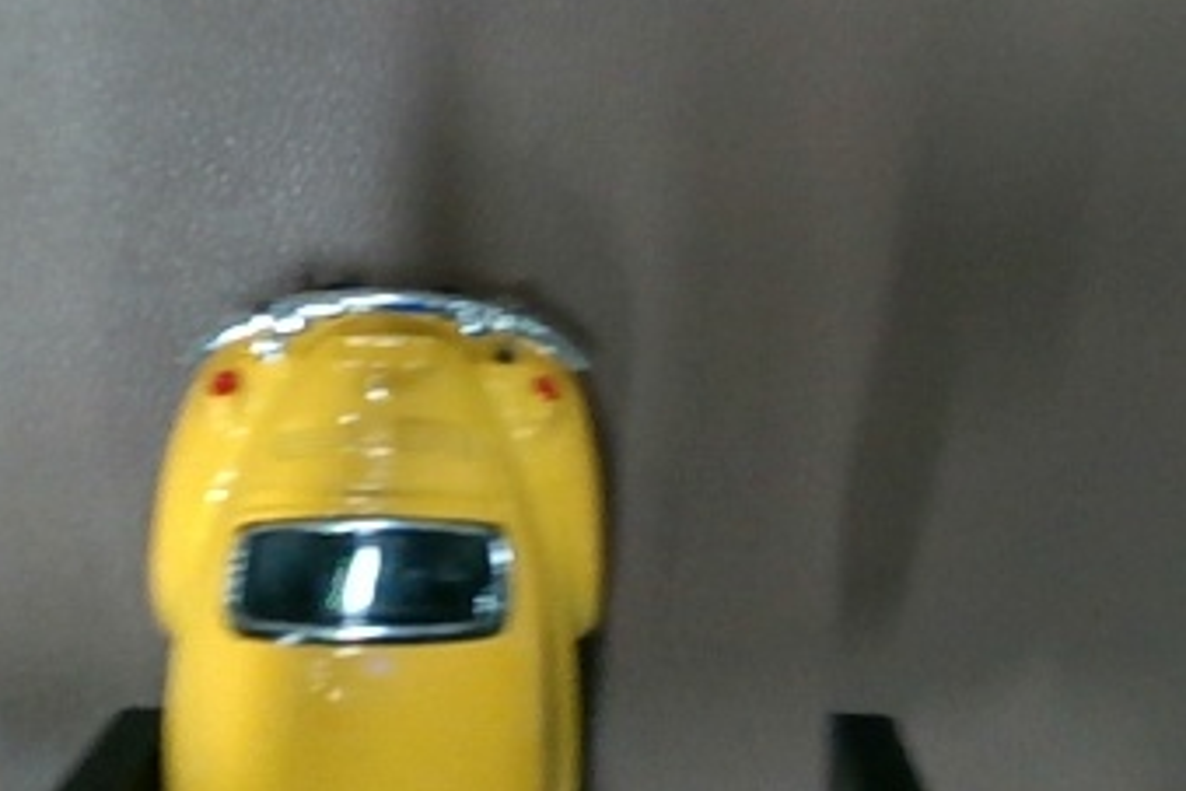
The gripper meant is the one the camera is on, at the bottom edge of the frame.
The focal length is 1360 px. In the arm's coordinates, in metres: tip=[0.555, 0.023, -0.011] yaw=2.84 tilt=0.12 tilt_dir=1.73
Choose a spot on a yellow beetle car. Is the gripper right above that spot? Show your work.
Yellow beetle car: at (376, 747)
Spot straight below the gripper: (510, 765)
Offset right in the picture ≈ -0.010 m
Offset up in the picture ≈ 0.026 m
Picture right, in the arm's axes = (cos(yaw), sin(yaw)) = (cos(2.84), sin(2.84)) = (-0.955, 0.297)
Picture up, in the arm's axes = (-sin(yaw), cos(yaw)) = (-0.297, -0.955)
Move = offset right × picture right + offset up × picture up = -0.010 × (-0.955, 0.297) + 0.026 × (-0.297, -0.955) = (0.002, -0.028) m
Target = tip + move = (0.555, 0.023) + (0.002, -0.028) = (0.557, -0.005) m
Distance to move = √(0.002² + (-0.028)²) = 0.028 m
Lined up (within 0.02 m)? 0.028 ≥ 0.02, so no
